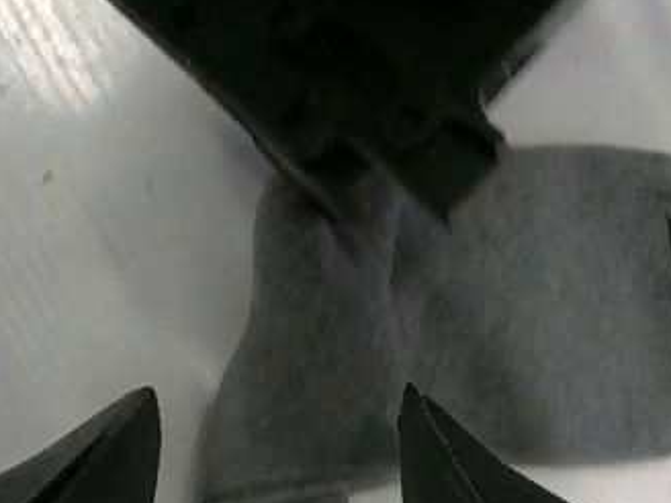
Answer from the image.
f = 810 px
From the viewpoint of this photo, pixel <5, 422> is 180 mm away.
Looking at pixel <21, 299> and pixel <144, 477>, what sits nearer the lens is pixel <144, 477>.
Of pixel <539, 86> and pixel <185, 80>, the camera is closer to pixel <185, 80>.
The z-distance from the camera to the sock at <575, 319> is 223 mm.
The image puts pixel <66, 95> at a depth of 193 mm.
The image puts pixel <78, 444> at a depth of 110 mm.
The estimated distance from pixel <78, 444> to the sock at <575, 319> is 152 mm.
